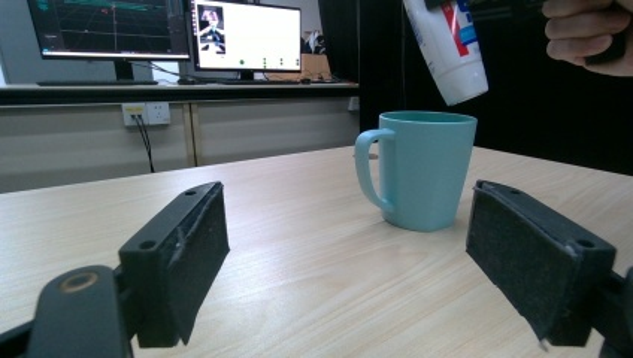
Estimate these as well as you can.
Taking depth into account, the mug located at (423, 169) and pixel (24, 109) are 137.0 centimeters apart.
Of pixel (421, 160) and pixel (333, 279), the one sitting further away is pixel (421, 160).
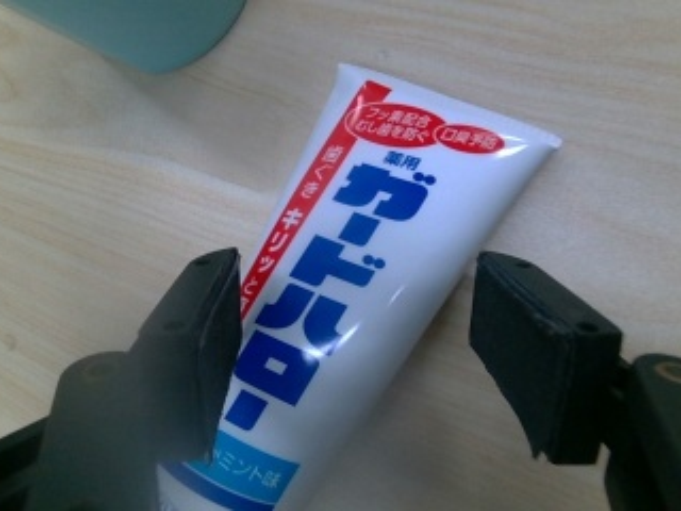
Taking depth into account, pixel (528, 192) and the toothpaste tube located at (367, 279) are 5.4 centimeters apart.
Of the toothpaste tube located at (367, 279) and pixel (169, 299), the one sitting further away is the toothpaste tube located at (367, 279).
